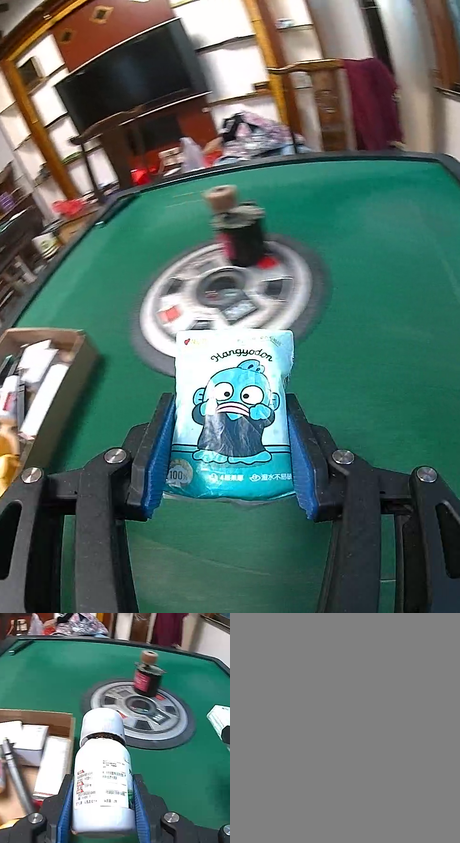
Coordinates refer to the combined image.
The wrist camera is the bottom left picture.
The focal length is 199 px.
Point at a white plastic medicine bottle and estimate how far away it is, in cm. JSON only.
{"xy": [102, 779], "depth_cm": 9.6}
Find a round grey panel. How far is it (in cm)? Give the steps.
Position in the image: (138, 717)
Edges: (89, 701), (193, 731)
Span in the image = √((193 - 89)² + (731 - 701)²) = 108 px
True span ≈ 20.1 cm
Distance = focal length × true span / span in the image = 199 × 20.1 / 108 = 37.0 cm
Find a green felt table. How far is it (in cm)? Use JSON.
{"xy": [46, 679], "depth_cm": 42.8}
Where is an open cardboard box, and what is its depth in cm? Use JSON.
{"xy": [14, 714], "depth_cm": 27.3}
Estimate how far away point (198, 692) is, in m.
0.47
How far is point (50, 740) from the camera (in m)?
0.24
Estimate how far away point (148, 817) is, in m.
0.08
